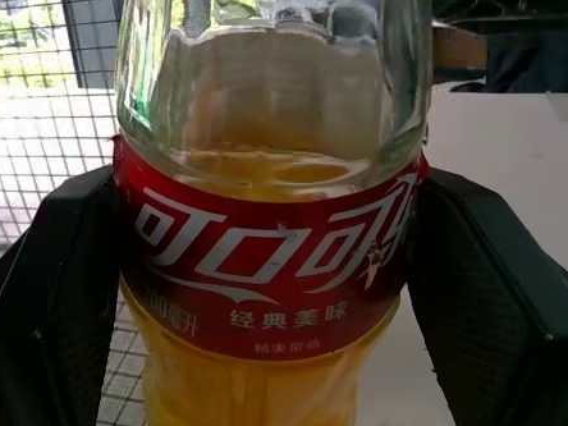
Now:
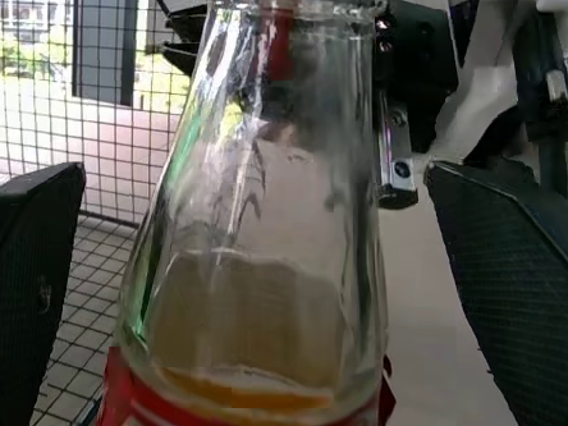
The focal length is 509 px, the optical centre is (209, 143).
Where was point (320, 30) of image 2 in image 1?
out of view
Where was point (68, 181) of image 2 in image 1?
on the gripper
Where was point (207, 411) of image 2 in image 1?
moved
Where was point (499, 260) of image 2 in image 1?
on the gripper
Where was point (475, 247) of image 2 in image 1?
on the gripper
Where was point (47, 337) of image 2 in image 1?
on the gripper
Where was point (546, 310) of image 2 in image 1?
on the gripper
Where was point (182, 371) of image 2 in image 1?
moved
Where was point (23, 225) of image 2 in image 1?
on the gripper
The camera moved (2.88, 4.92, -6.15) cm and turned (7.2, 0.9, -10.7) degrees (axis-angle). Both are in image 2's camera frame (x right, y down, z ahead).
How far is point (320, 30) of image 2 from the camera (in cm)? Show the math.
Match in image 1: out of view, so can't triangulate
Depth ≈ 8.2 cm
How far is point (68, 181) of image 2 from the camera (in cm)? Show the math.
Match in image 1: it moves with the camera, so can't triangulate
Depth ≈ 9.1 cm
